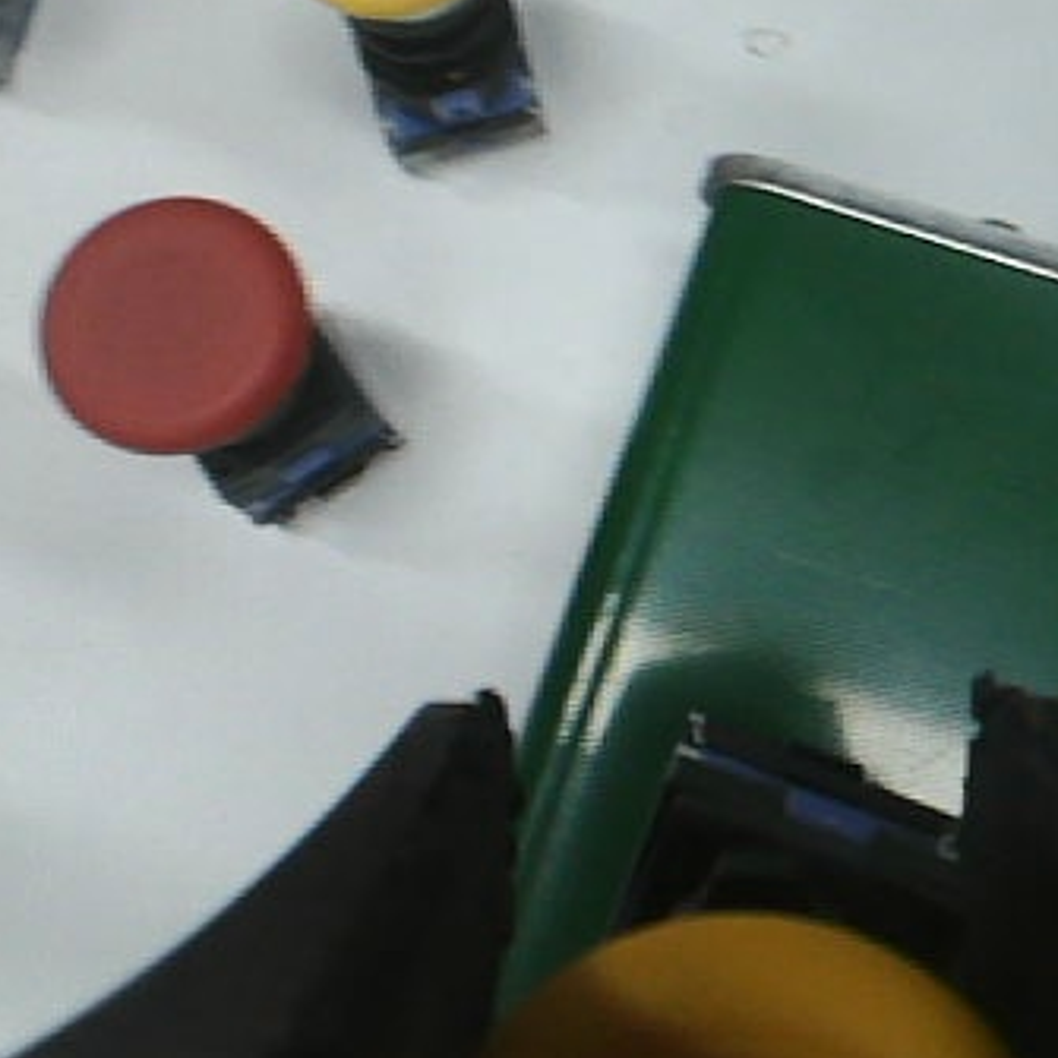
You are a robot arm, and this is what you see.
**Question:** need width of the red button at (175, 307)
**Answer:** about 38 mm

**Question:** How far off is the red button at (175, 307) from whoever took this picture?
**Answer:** about 223 mm

